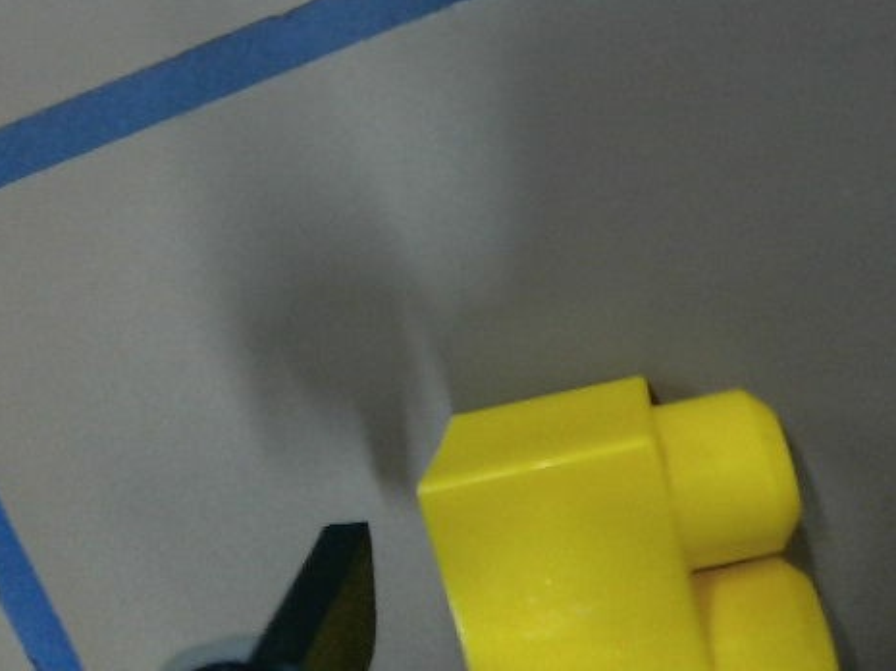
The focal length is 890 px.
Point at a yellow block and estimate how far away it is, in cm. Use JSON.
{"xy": [577, 536], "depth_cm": 13.7}
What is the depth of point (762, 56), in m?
0.15
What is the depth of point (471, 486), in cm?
13.7
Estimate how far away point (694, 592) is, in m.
0.14
